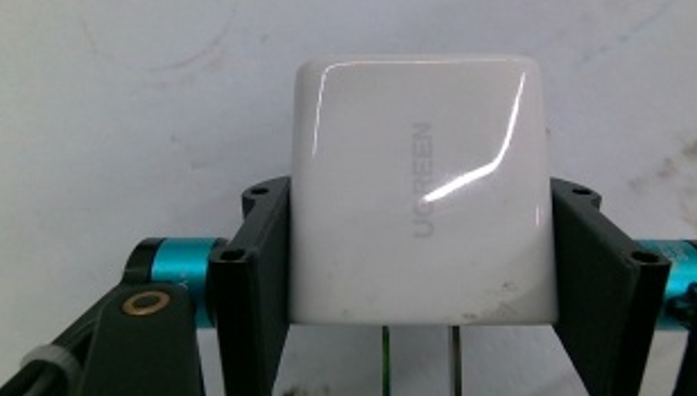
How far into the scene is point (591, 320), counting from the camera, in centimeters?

8.1

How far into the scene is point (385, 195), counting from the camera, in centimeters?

9.4

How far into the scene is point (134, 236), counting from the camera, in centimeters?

14.2

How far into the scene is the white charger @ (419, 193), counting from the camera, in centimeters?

9.4

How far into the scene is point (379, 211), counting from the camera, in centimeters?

9.4

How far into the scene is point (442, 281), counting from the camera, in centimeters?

9.1

